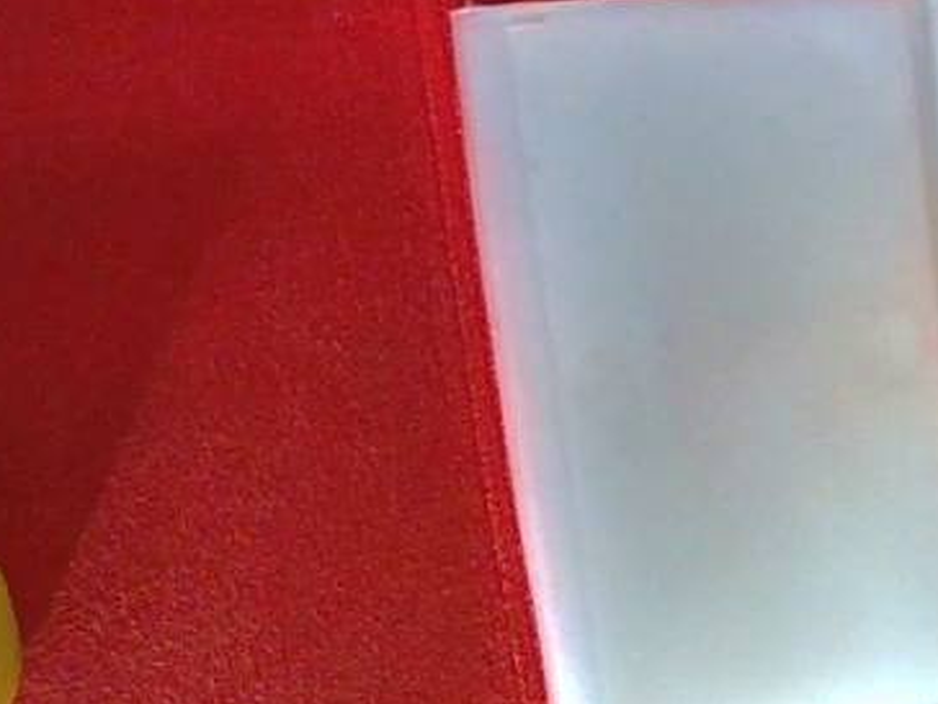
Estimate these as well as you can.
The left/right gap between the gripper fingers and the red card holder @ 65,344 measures 4.6 cm to the left.
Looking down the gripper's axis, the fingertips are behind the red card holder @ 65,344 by 1.6 cm.
